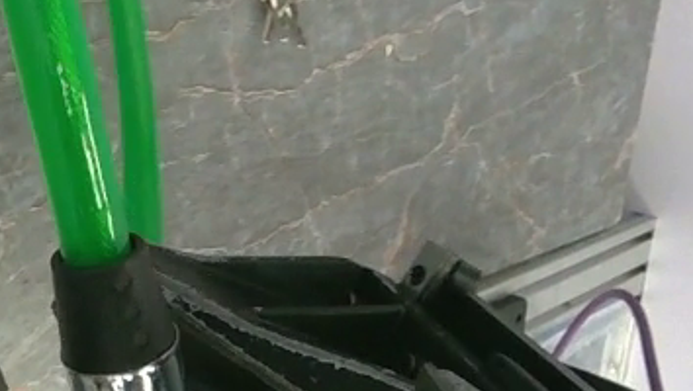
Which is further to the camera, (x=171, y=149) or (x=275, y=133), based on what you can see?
(x=275, y=133)

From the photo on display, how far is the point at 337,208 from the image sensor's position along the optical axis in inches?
17.51

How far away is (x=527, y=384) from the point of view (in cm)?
19.9

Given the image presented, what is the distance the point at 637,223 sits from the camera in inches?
28.72

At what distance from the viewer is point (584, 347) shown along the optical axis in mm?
691

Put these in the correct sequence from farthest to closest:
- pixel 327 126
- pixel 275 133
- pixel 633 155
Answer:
1. pixel 633 155
2. pixel 327 126
3. pixel 275 133

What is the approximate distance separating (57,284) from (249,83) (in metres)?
0.251

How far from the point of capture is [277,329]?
19.9cm

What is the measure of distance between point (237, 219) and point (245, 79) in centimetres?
6.5

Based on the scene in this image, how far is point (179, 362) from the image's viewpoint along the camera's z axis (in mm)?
152

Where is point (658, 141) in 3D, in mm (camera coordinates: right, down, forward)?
(246, -41, 728)

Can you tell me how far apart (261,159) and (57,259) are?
0.849 ft

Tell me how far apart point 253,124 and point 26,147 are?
11.4 cm

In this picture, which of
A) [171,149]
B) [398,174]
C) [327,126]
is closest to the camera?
[171,149]

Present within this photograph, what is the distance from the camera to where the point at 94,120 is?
0.131 metres

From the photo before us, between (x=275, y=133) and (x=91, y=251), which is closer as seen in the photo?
(x=91, y=251)

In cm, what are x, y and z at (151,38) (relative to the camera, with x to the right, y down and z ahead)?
(-7.8, -6.2, 33.6)

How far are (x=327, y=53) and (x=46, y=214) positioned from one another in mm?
162

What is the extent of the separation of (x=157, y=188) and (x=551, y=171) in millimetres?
350

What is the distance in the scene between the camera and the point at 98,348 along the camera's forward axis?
5.45 inches

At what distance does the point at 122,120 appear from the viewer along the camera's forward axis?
307 millimetres

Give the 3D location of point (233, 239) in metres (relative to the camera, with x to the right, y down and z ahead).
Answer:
(-0.054, 0.021, 0.394)
